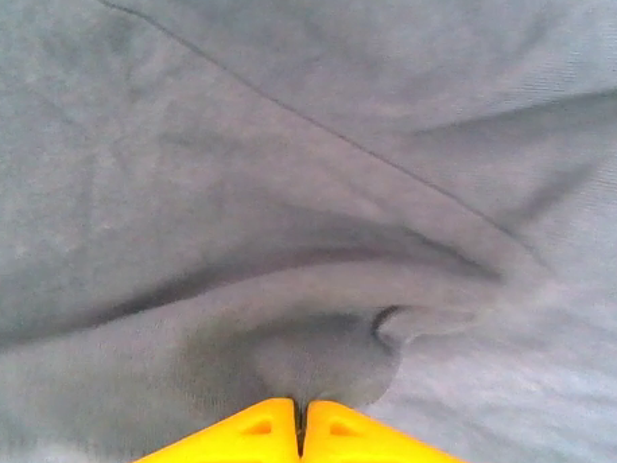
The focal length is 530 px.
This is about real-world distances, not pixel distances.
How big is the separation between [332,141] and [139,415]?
0.086 meters

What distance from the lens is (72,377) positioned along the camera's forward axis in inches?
5.44

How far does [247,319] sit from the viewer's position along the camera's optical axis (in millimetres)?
130

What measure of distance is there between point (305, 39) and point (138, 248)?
0.065m

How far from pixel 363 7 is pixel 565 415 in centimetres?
11.0

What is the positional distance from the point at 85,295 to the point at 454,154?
99mm

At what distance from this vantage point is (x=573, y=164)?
0.400 feet

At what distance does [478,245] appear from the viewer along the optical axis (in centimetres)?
12.7

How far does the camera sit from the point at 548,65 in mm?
119

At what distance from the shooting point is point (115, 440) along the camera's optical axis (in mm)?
138

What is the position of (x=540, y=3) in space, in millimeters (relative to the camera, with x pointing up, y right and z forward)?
(50, 51, 117)

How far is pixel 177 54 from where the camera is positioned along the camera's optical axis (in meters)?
0.125

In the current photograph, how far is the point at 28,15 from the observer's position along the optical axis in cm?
12.6

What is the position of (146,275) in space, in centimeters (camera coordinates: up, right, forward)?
(-1.1, -4.2, 13.5)

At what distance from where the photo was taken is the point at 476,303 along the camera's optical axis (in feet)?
0.424

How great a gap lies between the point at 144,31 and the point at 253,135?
3.5 centimetres

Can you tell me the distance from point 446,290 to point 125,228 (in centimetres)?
8.1

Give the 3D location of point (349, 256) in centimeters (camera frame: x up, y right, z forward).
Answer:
(-0.6, 1.0, 13.0)
